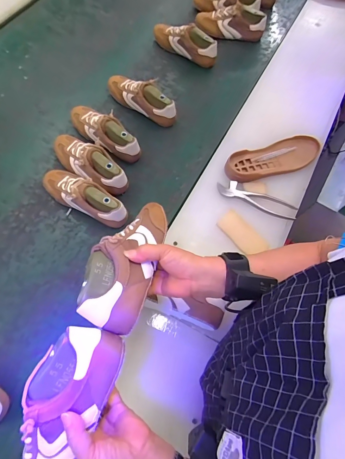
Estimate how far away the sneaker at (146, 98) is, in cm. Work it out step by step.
Edges: (109, 77), (176, 114)
Actual size across the view ≈ 22.0 cm
Size in pixels = √((176 − 109)² + (114 − 77)²) = 77 px
Focal length ≈ 280 px
Distance = focal length × actual size / size in pixels = 280 × 22.0 / 77 = 80.0 cm
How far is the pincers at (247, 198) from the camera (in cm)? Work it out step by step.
Edges: (217, 186), (295, 217)
Actual size across the view ≈ 20.0 cm
Size in pixels = √((295 − 217)² + (217 − 186)²) = 84 px
Distance = focal length × actual size / size in pixels = 280 × 20.0 / 84 = 66.7 cm
